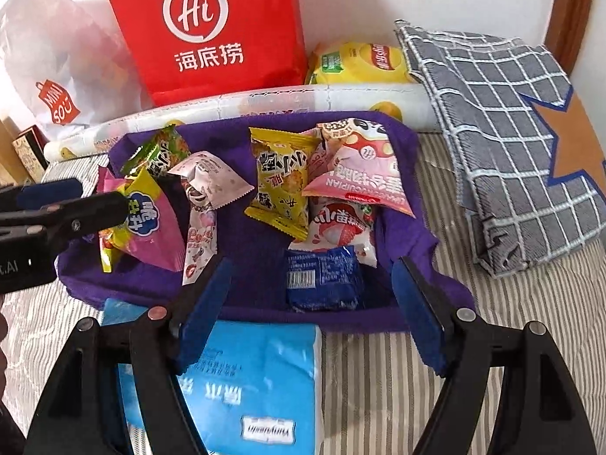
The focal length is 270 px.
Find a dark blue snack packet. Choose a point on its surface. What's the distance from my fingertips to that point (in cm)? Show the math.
Where the fingertips would meet: at (313, 263), depth ≈ 12.9 cm
Dark blue snack packet: at (322, 279), depth ≈ 17.7 cm
Ahead = object depth − fingertip depth = 17.7 − 12.9 = 4.8 cm
Right of the fingertips ≈ 0.6 cm
Down from the fingertips ≈ 2.5 cm
Distance = √(ahead² + right² + down²) = √(4.8² + 0.6² + 2.5²) = 5.4 cm
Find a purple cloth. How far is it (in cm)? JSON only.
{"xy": [253, 244], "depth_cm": 22.2}
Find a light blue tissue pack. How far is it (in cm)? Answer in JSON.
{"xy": [251, 392], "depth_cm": 10.5}
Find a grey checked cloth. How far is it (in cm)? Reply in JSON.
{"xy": [523, 222], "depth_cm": 17.5}
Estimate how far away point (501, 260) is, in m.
0.162
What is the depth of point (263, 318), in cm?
14.7
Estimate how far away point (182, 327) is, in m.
0.067
